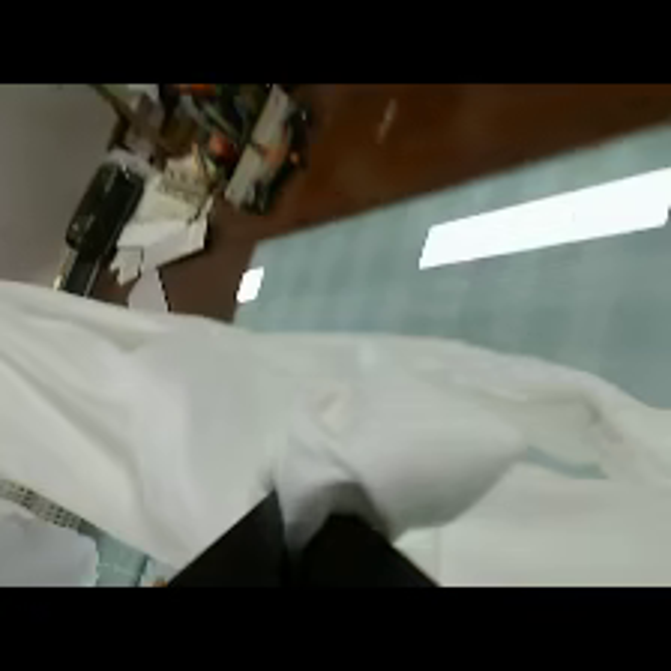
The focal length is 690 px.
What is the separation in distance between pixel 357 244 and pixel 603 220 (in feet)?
0.991

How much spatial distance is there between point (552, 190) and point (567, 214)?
34 millimetres

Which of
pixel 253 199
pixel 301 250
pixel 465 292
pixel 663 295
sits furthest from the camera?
pixel 253 199

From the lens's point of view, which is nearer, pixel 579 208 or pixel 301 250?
pixel 579 208

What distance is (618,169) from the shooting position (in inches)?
21.61

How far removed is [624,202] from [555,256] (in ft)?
0.205

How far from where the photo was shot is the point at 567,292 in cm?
53.8

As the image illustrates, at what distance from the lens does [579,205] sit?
568 mm

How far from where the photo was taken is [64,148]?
10.088ft

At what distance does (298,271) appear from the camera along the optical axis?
87.2 centimetres

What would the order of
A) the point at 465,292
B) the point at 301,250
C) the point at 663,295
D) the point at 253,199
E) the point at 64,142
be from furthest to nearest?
the point at 64,142, the point at 253,199, the point at 301,250, the point at 465,292, the point at 663,295

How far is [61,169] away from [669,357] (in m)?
3.043

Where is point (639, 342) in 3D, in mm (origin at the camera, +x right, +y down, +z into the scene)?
(241, -21, 476)

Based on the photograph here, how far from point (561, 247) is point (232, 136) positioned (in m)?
2.155

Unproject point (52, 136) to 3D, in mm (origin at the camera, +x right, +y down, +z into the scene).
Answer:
(-1053, -1047, 3042)

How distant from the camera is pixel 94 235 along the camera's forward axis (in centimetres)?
293.1

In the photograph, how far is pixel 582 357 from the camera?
0.506 meters

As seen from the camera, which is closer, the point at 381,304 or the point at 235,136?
the point at 381,304

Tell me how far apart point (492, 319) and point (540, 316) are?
4.8 cm

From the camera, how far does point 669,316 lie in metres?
0.467

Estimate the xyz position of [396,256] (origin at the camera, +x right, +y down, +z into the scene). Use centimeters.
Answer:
(11.2, -12.4, 72.9)

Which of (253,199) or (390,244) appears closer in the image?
(390,244)

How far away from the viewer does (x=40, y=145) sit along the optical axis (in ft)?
9.896
